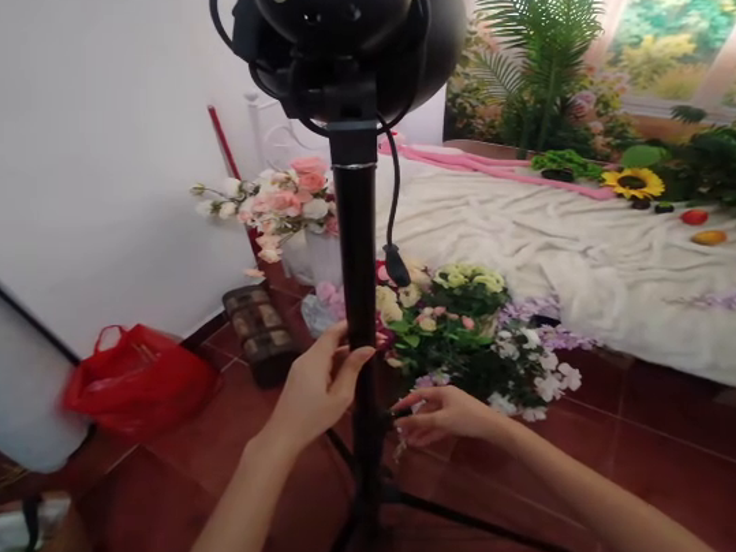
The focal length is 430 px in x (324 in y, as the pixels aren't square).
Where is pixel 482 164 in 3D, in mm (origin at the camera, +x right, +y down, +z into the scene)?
(553, -717, 2014)

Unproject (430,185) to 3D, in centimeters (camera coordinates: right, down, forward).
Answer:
(28.2, -54.1, 188.6)

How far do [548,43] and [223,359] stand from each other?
2.161 meters

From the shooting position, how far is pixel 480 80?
79.76 inches

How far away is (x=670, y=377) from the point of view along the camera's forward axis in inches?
67.45

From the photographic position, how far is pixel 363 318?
369mm

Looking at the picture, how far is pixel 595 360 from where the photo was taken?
1.681 meters

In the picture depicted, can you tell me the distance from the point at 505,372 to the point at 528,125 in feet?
5.316

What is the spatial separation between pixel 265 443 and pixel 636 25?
7.816ft

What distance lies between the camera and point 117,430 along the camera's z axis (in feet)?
4.559

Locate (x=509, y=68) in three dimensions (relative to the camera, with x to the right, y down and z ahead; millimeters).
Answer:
(651, -1254, 1790)

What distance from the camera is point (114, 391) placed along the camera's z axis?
1322mm

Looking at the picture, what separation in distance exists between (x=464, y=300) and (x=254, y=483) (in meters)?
1.034

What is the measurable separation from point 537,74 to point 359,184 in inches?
83.18

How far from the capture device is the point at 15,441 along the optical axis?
3.869 ft

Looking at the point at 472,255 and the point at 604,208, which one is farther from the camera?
the point at 604,208

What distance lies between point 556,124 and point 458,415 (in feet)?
7.622

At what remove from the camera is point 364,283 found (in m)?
0.331

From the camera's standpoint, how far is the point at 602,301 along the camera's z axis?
141.8 centimetres
